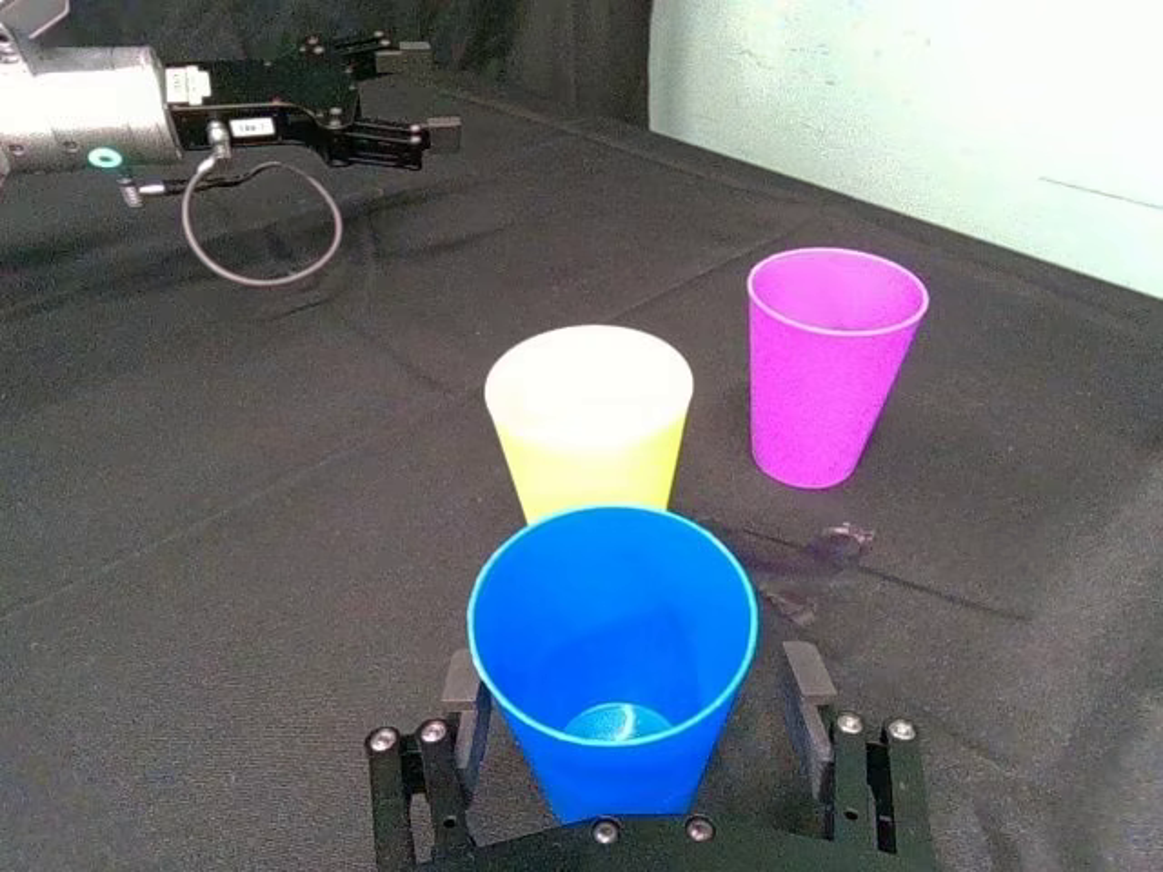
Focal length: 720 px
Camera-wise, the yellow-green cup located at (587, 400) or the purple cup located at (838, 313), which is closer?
The yellow-green cup.
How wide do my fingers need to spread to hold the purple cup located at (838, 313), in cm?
5.2 centimetres.
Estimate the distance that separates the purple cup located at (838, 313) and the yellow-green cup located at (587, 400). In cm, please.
11.9 centimetres.
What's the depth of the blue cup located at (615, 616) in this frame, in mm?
205 millimetres.
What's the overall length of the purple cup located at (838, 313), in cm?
9.3 centimetres.
